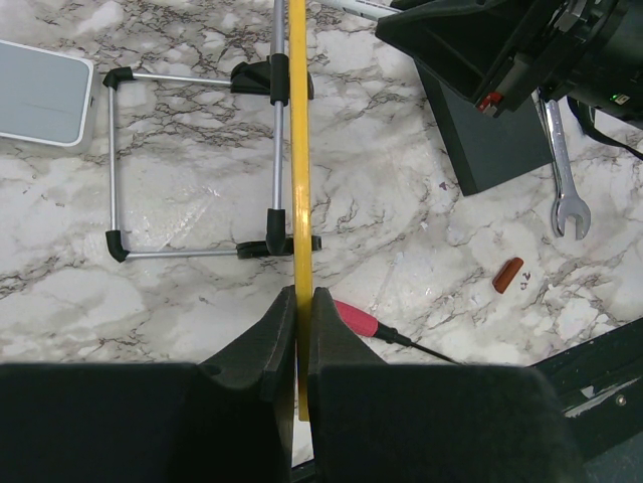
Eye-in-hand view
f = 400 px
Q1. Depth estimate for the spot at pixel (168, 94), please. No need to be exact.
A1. 0.33 m

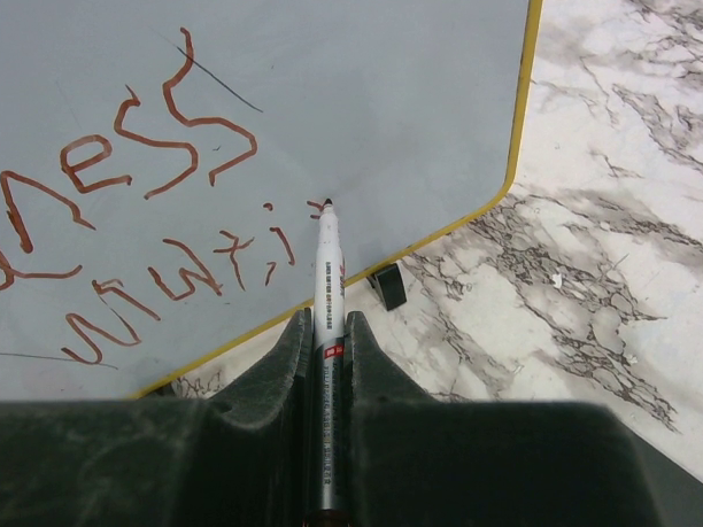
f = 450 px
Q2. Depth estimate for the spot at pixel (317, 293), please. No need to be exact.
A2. 0.15 m

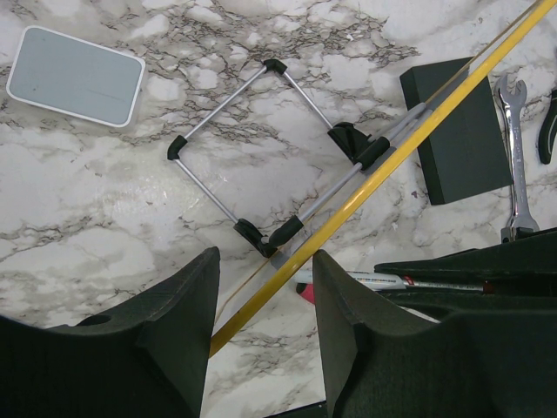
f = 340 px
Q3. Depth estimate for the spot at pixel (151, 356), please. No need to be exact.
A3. 0.07 m

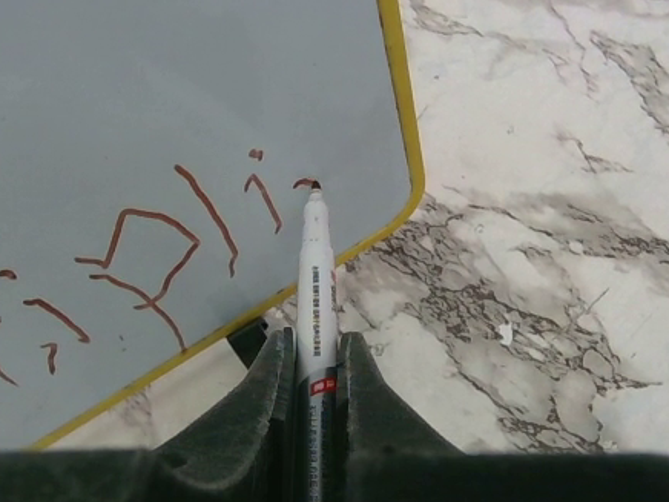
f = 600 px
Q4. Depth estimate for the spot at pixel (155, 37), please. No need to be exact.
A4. 0.13 m

